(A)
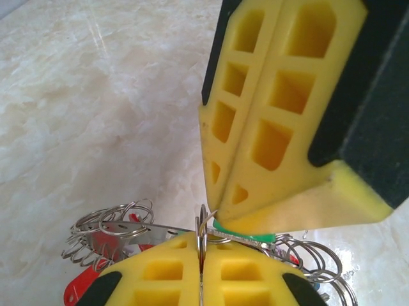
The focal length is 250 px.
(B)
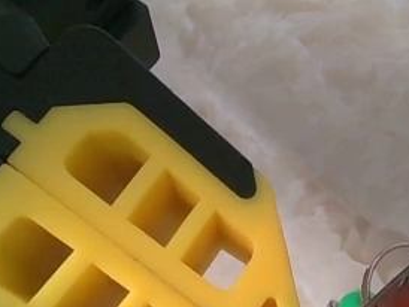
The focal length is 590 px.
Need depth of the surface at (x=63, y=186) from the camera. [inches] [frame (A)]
10.4 in
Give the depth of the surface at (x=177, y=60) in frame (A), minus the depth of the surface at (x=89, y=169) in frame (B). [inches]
11.1 in
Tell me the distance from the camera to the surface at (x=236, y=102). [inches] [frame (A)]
2.5 in
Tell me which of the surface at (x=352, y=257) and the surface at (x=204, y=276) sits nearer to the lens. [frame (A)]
The surface at (x=204, y=276)
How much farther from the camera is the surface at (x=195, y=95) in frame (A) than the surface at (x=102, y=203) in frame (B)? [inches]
9.5 in
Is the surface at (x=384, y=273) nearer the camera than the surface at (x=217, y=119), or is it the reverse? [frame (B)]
The surface at (x=384, y=273)
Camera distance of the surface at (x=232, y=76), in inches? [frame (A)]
2.7 in
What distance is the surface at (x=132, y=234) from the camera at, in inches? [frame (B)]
3.8 in
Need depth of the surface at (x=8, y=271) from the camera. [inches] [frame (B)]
3.8 in
